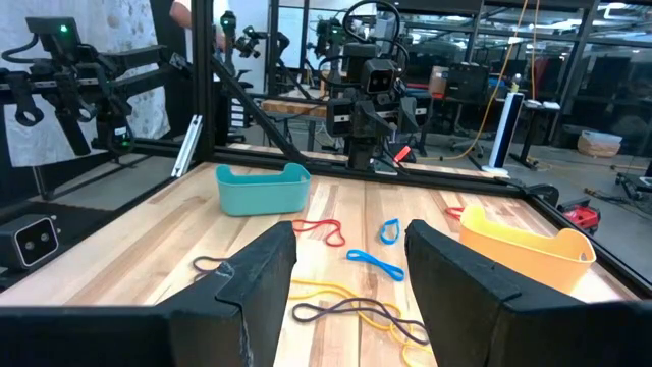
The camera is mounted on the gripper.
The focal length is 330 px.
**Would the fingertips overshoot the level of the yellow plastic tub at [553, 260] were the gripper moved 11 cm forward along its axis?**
No

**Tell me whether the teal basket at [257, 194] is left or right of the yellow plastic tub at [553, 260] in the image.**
left

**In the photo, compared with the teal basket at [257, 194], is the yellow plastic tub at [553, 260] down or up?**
down

